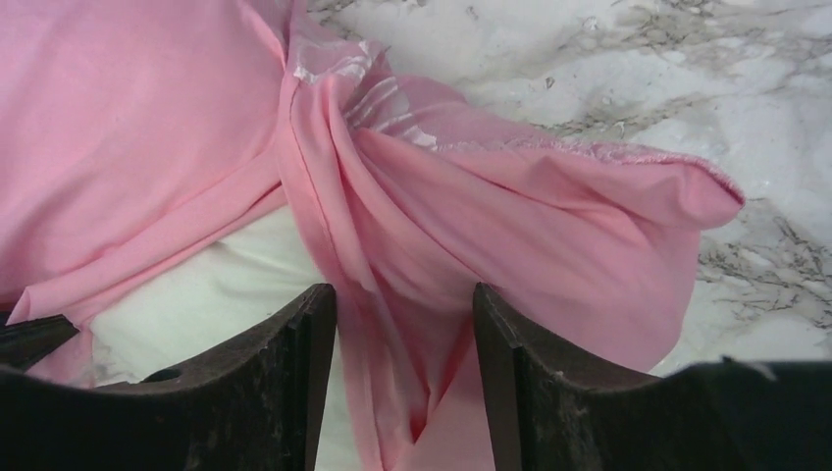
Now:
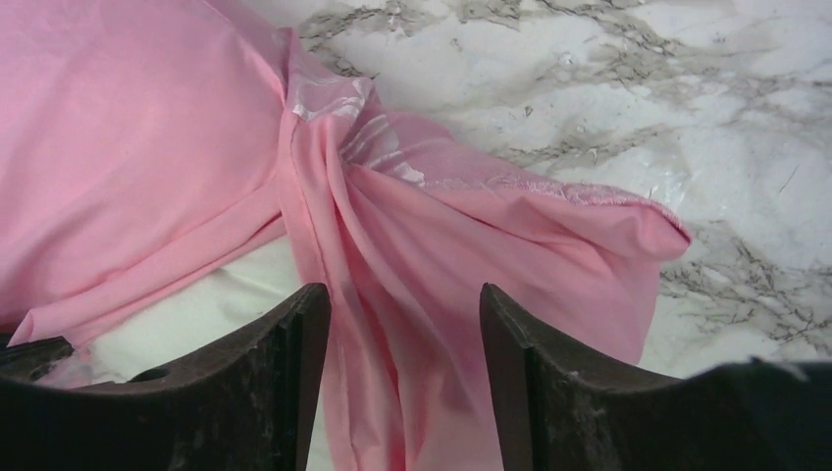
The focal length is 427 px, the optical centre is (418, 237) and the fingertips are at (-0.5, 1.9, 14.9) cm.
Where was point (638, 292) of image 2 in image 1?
[677, 267]
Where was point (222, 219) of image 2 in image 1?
[219, 189]
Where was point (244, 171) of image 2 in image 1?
[242, 137]
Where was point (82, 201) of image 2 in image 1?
[73, 171]
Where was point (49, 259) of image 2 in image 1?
[42, 234]
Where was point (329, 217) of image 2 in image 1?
[334, 184]
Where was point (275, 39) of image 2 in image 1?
[277, 3]
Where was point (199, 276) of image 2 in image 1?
[196, 250]
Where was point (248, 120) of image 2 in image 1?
[246, 83]
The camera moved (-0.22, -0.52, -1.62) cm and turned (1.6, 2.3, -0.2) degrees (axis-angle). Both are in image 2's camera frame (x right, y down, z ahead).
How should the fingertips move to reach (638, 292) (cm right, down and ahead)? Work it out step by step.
Same point in image 1: (677, 267)
Lens distortion: small
Without the rotation = (677, 267) rotated by (-1.6, -2.3, 0.2) degrees = (655, 279)
Parallax in x = 655 - 638 = 17 px
Pixels from centre = 655 - 418 = 237 px
Depth = (focal length × move right - pixels from centre × move ahead) / parallax = (427 × (-0.22) - 237 × (-1.62)) / 17 = (-93.94 - (-383.94)) / 17 = 290 / 17 = 17.1 cm
Right of the camera = (x - centre x) × depth / focal length = (638 - 418) × 17.1 / 427 = 8.8 cm
Down from the camera = (y - centre y) × depth / focal length = (292 - 237) × 17.1 / 427 = 2.2 cm
Offset = (right, down, depth) - fingertips = (8.8, 2.2, 17.1) - (-0.5, 1.9, 14.9) = (9.3, 0.3, 2.2) cm
Would closing now pinch that exact spot? no
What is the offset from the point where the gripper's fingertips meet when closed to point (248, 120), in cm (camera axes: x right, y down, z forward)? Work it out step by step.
Same point in image 1: (246, 83)
Lens distortion: small
Without the rotation = (246, 83) rotated by (-1.6, -2.3, 0.2) degrees = (228, 93)
Parallax in y = 93 - 120 = -27 px
Pixels from centre = 93 - 237 = -144 px
Depth = (focal length × move down - pixels from centre × move ahead) / parallax = (427 × (-0.52) - (-144) × (-1.62)) / (-27) = (-222.04 - 233.28) / (-27) = -455.32 / (-27) = 16.9 cm
Right of the camera = (x - centre x) × depth / focal length = (248 - 418) × 16.9 / 427 = -6.7 cm
Down from the camera = (y - centre y) × depth / focal length = (120 - 237) × 16.9 / 427 = -4.6 cm
Offset = (right, down, depth) - fingertips = (-6.7, -4.6, 16.9) - (-0.5, 1.9, 14.9) = (-6.2, -6.5, 2.0) cm
Would closing now pinch that exact spot? no
